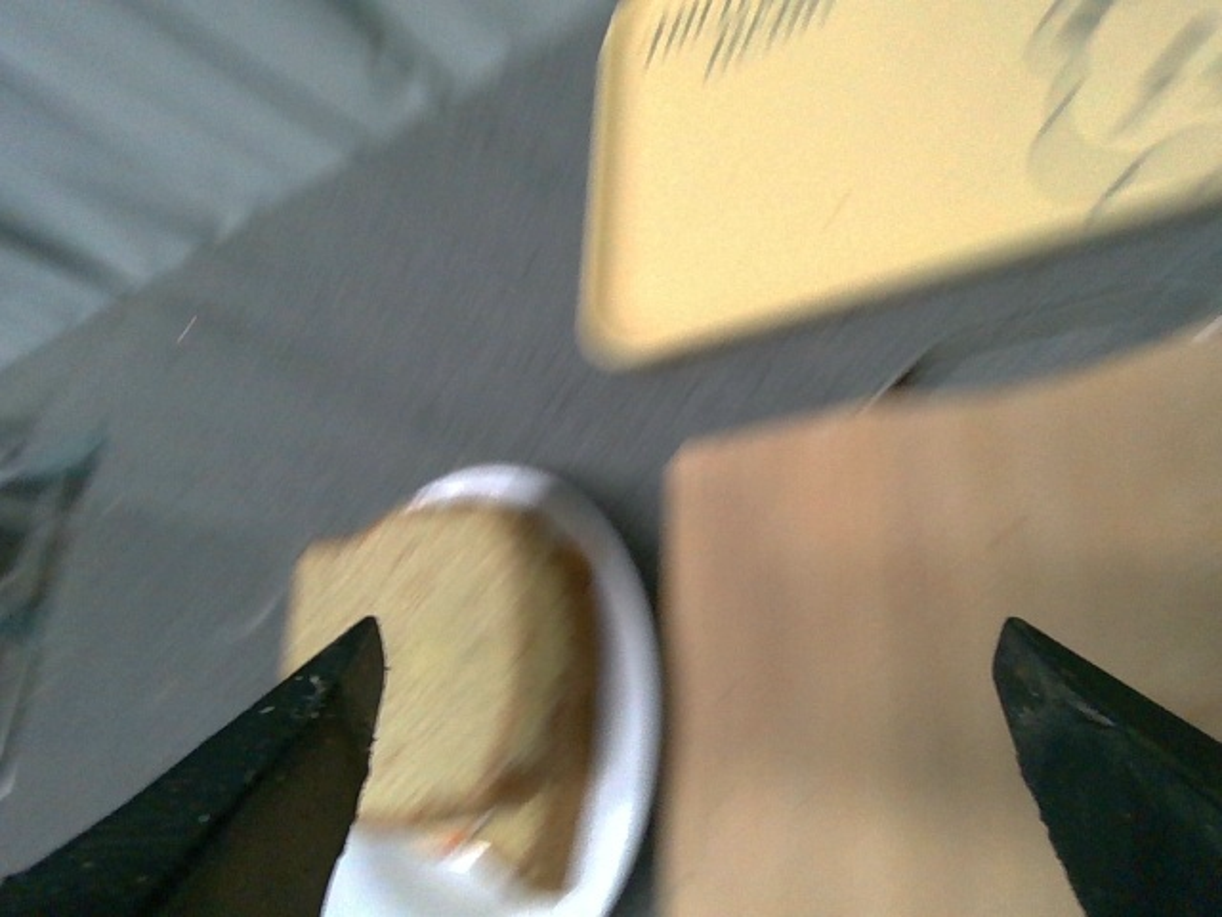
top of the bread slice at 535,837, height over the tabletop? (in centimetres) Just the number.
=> 4.6
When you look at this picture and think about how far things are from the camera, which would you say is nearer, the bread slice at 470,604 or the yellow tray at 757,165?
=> bread slice
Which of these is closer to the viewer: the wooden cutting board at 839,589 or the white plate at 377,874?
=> wooden cutting board
